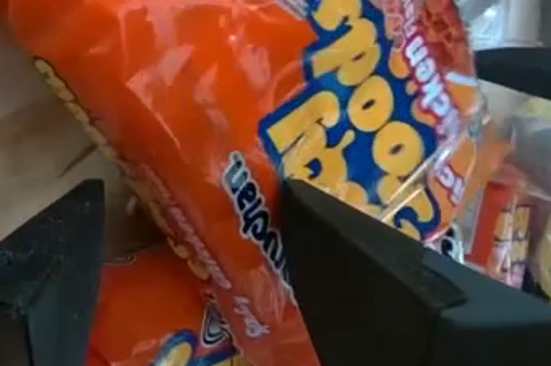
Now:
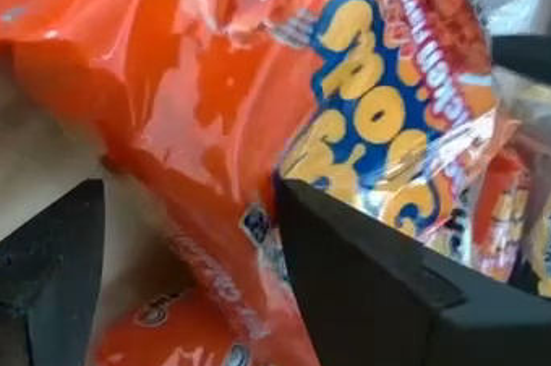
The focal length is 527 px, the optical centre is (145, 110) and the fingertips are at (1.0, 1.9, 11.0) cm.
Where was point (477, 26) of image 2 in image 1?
[461, 27]
